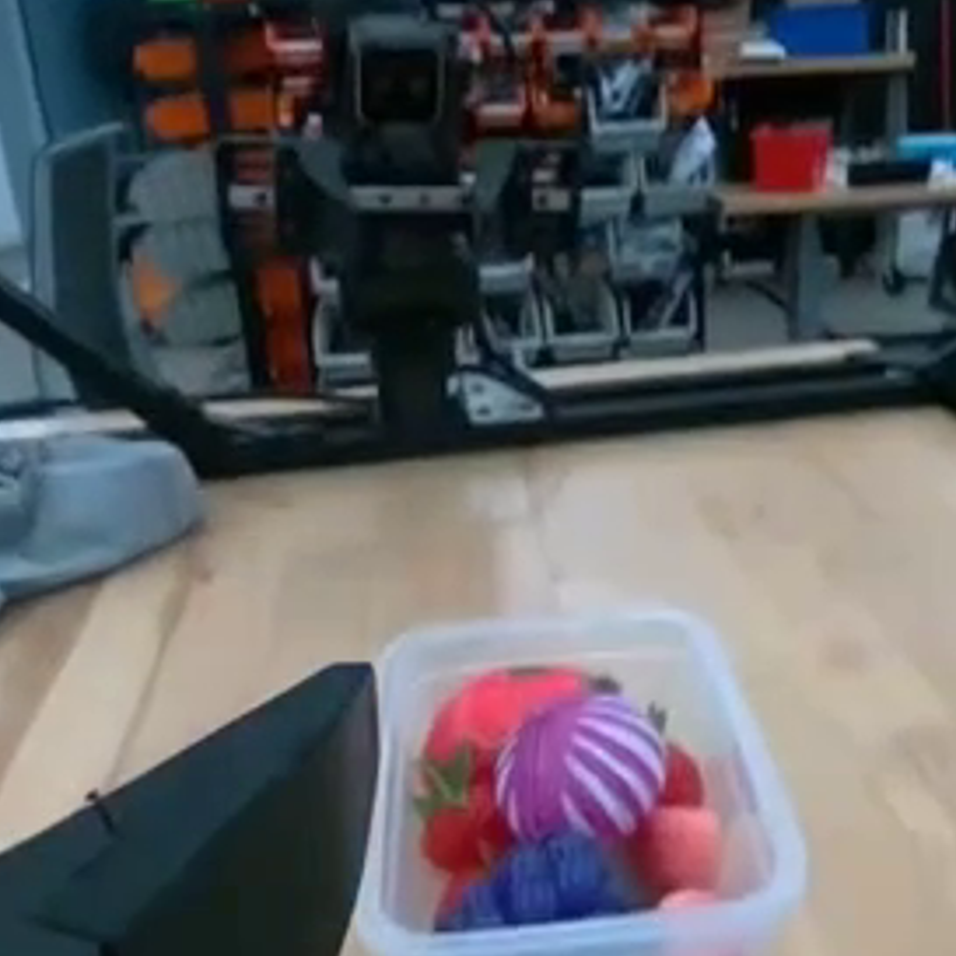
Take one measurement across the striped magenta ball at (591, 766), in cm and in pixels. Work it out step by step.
Actual size ≈ 5.1 cm
Edges: (499, 766), (663, 766)
Apparent size = 663 − 499 = 164 px
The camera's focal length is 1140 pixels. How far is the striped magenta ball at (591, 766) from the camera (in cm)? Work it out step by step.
Distance = focal length × actual size ÷ apparent size = 1140 × 5.1 ÷ 164 = 35.5 cm
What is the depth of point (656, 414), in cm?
77.9
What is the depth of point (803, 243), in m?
2.75
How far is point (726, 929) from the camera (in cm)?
28.5
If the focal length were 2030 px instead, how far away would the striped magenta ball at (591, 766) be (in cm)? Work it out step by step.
Distance = focal length × actual size ÷ apparent size = 2030 × 5.1 ÷ 164 = 63.1 cm
